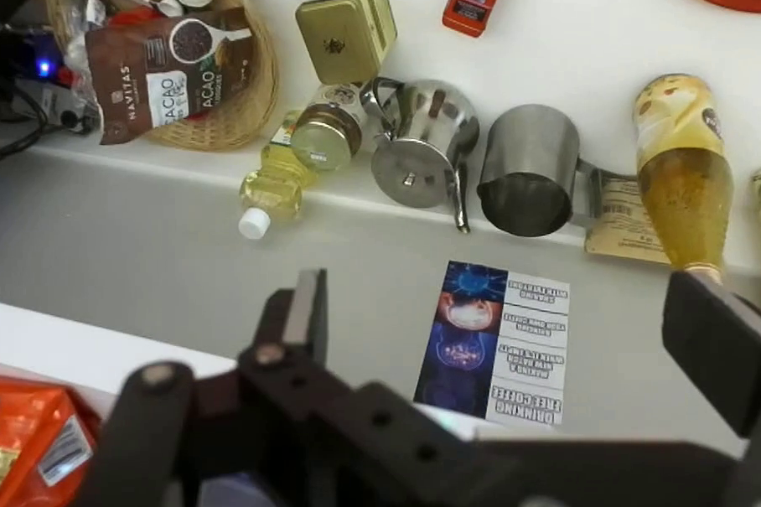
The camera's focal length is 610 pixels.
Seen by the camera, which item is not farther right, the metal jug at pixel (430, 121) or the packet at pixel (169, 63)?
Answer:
the packet
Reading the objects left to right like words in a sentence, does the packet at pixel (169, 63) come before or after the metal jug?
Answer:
before
